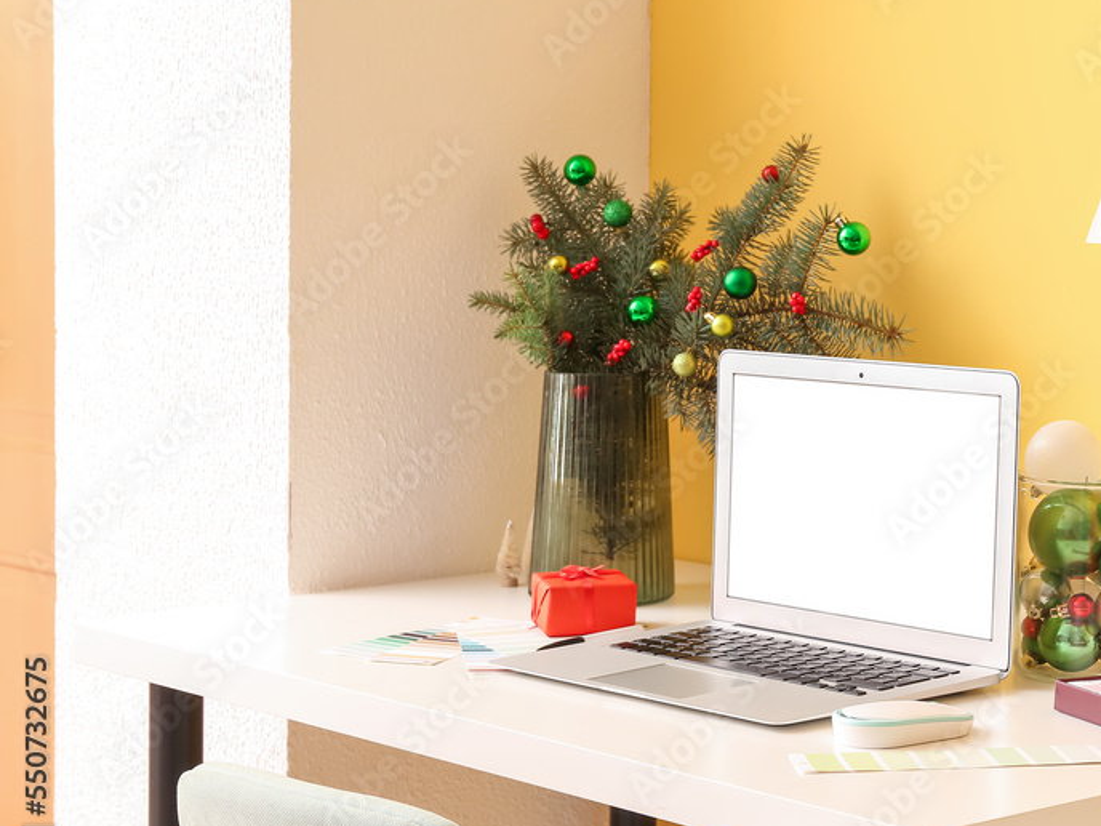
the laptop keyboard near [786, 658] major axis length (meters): 0.26
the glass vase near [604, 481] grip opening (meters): 0.12
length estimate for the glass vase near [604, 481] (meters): 0.20
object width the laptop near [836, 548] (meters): 0.31
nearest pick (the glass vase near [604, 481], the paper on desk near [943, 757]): paper on desk
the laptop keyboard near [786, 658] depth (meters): 1.95
